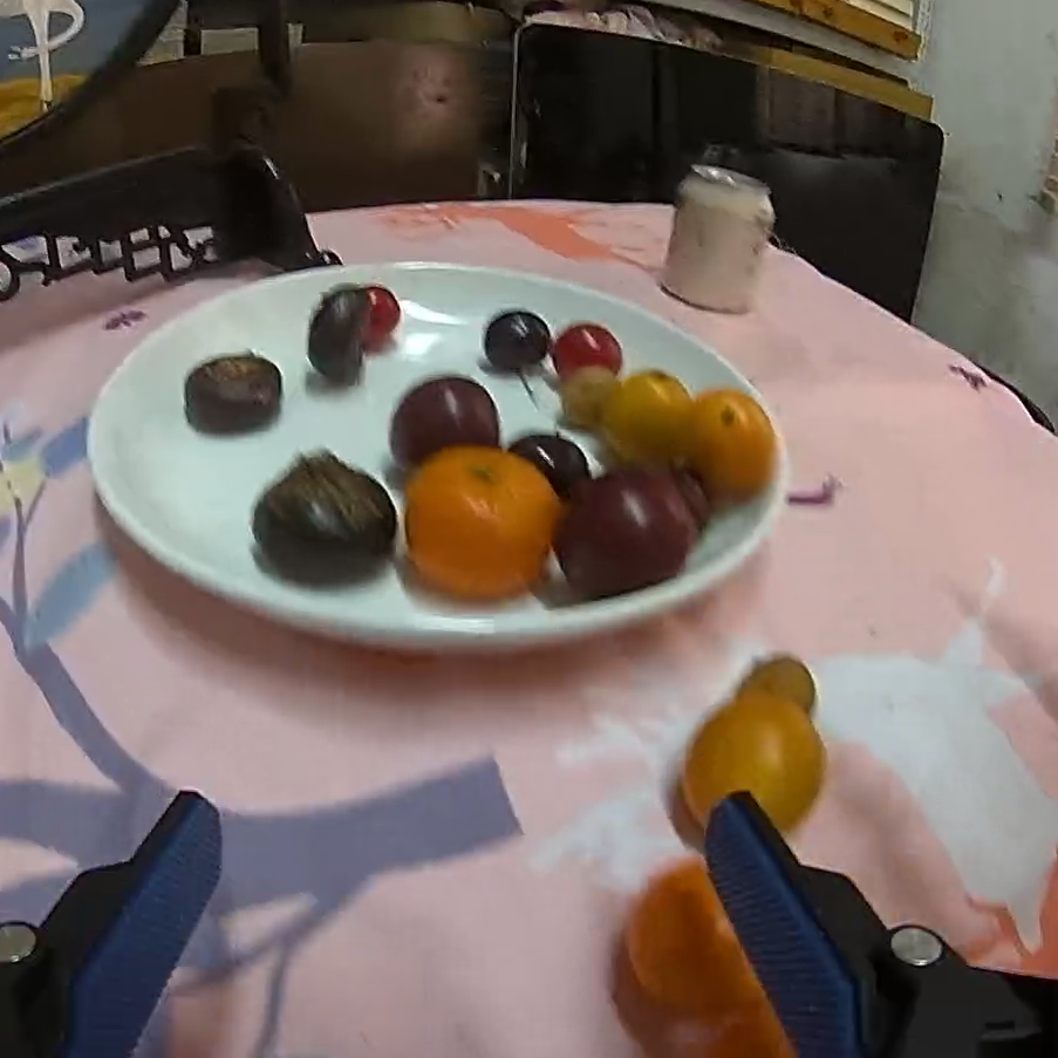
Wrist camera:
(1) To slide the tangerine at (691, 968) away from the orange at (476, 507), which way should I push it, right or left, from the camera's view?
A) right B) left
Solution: A) right
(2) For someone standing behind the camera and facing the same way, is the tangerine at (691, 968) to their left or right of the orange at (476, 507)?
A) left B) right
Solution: B) right
